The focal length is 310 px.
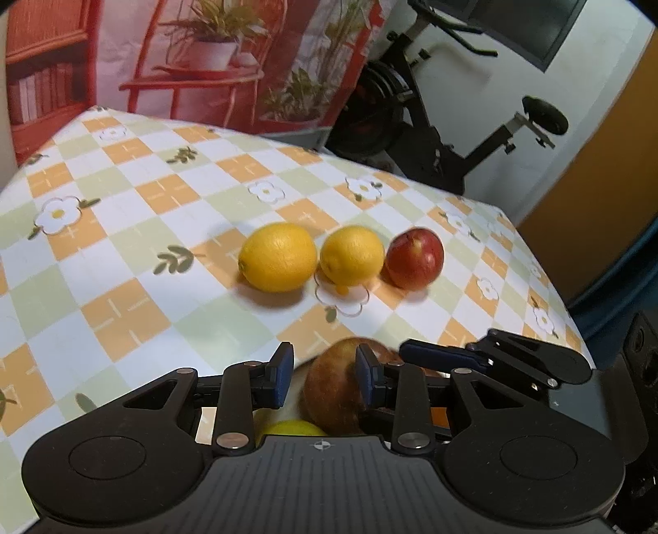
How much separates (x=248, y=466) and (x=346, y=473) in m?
0.019

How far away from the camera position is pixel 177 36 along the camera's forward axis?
0.488m

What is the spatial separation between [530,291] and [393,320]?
12.72 inches

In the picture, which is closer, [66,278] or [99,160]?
[66,278]

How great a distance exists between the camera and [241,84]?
756mm

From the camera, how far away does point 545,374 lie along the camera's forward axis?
0.154 meters

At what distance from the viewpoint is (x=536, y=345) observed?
0.179 metres

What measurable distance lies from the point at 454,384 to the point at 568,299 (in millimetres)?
1035

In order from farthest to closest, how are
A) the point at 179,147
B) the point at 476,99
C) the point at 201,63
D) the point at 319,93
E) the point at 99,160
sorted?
the point at 476,99 → the point at 319,93 → the point at 201,63 → the point at 179,147 → the point at 99,160

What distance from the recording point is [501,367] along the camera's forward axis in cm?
16.8

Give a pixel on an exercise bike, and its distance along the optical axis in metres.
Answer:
(426, 152), 1.165 metres

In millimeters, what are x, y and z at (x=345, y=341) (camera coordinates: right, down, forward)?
(14, 39, 186)

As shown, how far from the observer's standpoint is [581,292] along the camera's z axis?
0.734m

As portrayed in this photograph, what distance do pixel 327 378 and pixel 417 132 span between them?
4.151 feet

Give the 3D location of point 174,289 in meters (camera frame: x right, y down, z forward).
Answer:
(-0.117, 0.009, 0.225)

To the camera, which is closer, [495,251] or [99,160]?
[99,160]

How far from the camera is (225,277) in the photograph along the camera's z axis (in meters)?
0.251

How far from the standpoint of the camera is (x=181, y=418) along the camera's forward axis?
0.232ft
